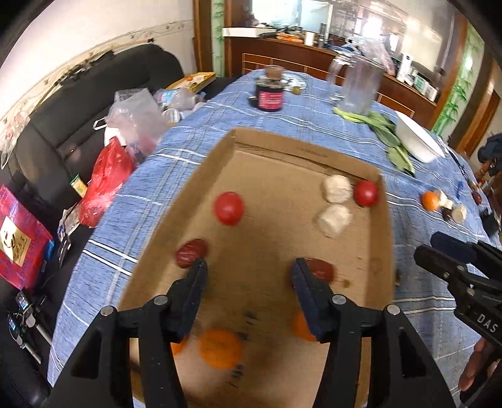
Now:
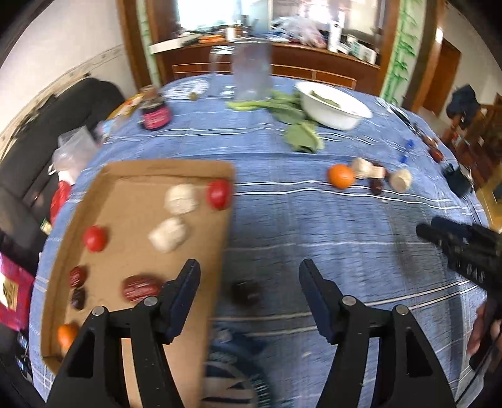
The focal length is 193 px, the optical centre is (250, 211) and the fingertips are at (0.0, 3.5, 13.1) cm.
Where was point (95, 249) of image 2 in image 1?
[231, 220]
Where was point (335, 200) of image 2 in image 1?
[427, 218]
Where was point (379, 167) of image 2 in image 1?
[449, 200]
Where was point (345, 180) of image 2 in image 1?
[433, 205]
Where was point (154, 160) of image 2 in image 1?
[304, 143]
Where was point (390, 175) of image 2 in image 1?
[454, 208]
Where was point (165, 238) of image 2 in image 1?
[338, 224]
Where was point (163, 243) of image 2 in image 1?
[337, 228]
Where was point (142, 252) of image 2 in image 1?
[297, 233]
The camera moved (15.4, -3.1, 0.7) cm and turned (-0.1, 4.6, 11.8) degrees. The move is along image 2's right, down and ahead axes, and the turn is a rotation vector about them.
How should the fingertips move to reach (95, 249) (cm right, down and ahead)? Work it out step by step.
Match in image 1: (231, 220)
Lens distortion: too large to triangulate
Depth ≈ 17.1 cm
Right of the camera ≈ -18.3 cm
Down from the camera ≈ 4.5 cm
Offset = (right, down, depth) - fingertips = (-18.3, 4.5, 17.1) - (0.0, 3.5, 13.1) = (-18.3, 1.0, 4.0) cm
Between the fingers? no
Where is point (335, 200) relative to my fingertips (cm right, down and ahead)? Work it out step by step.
Match in image 1: (427, 218)
Lens distortion: too large to triangulate
Depth ≈ 22.5 cm
Right of the camera ≈ 10.7 cm
Down from the camera ≈ -1.4 cm
Offset = (right, down, depth) - fingertips = (10.7, -1.4, 22.5) - (0.0, 3.5, 13.1) = (10.7, -4.9, 9.4) cm
Between the fingers? no
